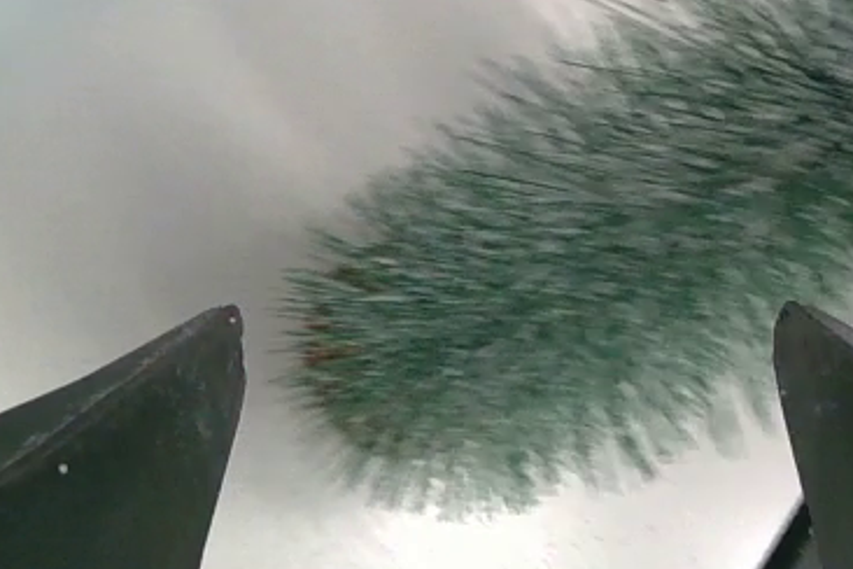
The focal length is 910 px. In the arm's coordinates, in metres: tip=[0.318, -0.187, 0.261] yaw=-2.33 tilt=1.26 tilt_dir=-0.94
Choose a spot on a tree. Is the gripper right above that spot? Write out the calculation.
Tree: pixel (539, 306)
Spot straight below the gripper: (192, 432)
Gap right in the image: about 0.065 m
Gap up in the image: about 0.027 m
Image right, in the arm's axes = (cos(yaw), sin(yaw)) = (cos(-2.33), sin(-2.33)) = (-0.688, -0.725)
Image up, in the arm's axes = (-sin(yaw), cos(yaw)) = (0.725, -0.688)
Move = gap right * image right + gap up * image up = 0.065 * (-0.688, -0.725) + 0.027 * (0.725, -0.688) = (-0.025, -0.066) m
New position = tip + move = (0.318, -0.187) + (-0.025, -0.066) = (0.293, -0.253) m
Length of the move = sqrt((-0.025)^2 + (-0.066)^2) = 0.071 m
Lined up (within 0.02 m)? 0.071 >= 0.02, so no
